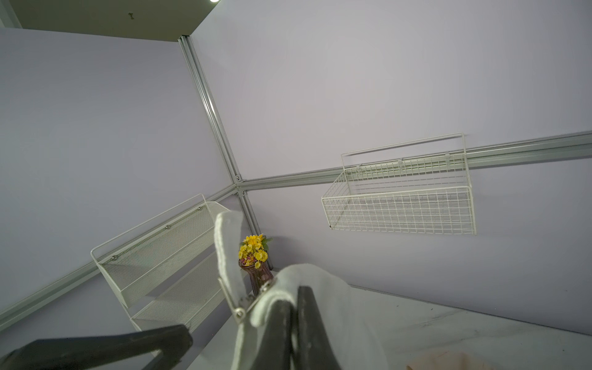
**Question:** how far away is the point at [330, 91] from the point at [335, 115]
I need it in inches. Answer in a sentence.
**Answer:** The direct distance between the point at [335, 115] and the point at [330, 91] works out to 2 inches.

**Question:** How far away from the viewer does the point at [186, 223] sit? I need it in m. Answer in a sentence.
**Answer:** Seen from the camera, the point at [186, 223] lies at a depth of 0.69 metres.

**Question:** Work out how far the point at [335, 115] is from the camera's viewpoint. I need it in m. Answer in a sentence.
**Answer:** Looking through the camera, the point at [335, 115] is about 0.55 metres away.

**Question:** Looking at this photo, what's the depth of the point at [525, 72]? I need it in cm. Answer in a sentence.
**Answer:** The estimated depth of the point at [525, 72] from the camera is 35 centimetres.

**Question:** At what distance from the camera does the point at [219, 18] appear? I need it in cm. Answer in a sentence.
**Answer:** The range from the camera to the point at [219, 18] is 65 centimetres.

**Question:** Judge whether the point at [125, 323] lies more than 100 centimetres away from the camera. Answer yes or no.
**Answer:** No

